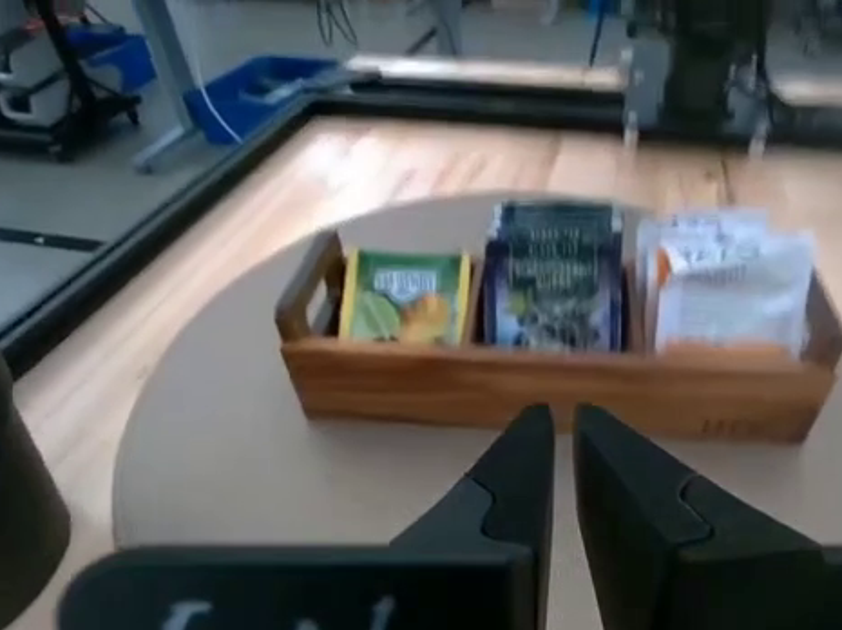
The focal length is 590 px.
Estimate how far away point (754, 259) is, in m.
0.25
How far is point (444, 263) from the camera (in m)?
0.30
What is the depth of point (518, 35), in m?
3.04
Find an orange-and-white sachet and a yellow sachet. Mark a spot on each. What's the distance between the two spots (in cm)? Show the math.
Orange-and-white sachet: at (727, 286), depth ≈ 25.6 cm
Yellow sachet: at (406, 299), depth ≈ 28.9 cm
Gap in the image plane ≈ 14.6 cm
Depth gap = 28.9 − 25.6 = 3.3 cm
Total distance = √(gap in the image plane² + depth gap²) = √(14.6² + 3.3²) = 15.0 cm
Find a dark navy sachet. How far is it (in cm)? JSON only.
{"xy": [554, 279], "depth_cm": 28.1}
